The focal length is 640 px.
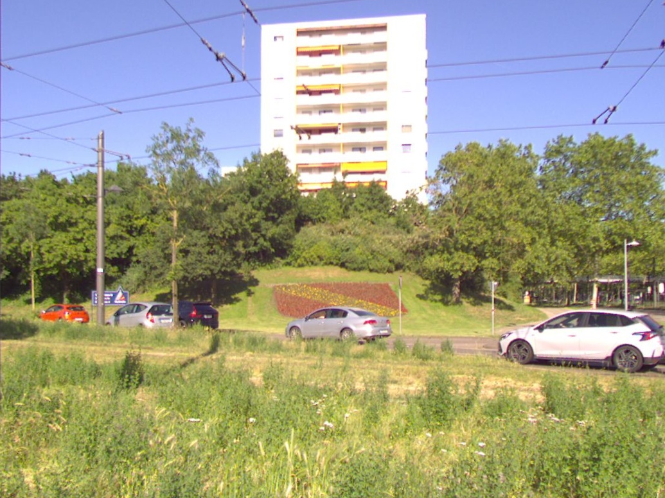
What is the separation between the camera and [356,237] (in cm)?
5378

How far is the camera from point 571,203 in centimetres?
7356

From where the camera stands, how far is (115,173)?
6434 centimetres

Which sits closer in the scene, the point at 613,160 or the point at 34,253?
the point at 34,253

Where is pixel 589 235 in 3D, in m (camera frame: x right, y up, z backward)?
(26.86, 1.34, -68.94)

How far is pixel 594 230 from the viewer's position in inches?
2733

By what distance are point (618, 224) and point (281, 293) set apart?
40204 mm

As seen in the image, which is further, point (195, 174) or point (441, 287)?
point (441, 287)

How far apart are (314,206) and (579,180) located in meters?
33.9

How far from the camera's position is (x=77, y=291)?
55712 millimetres

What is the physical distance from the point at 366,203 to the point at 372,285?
13359 millimetres

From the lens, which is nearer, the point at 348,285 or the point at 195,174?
the point at 195,174

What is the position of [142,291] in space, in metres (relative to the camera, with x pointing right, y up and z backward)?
(-13.51, -2.97, -44.94)

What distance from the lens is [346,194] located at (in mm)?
62668

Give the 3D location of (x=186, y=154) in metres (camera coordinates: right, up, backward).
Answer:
(-5.16, 3.22, -22.55)

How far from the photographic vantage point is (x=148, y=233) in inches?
2151

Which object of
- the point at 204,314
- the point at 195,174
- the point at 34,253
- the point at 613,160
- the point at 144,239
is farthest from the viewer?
the point at 613,160

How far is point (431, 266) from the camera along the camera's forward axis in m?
43.8

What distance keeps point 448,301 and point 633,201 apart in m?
32.6

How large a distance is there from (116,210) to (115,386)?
2093 inches

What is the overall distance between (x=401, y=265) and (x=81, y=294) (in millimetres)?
28013

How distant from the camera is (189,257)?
40.9 m

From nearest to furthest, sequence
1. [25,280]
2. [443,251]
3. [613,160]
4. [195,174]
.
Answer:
[195,174] → [443,251] → [25,280] → [613,160]
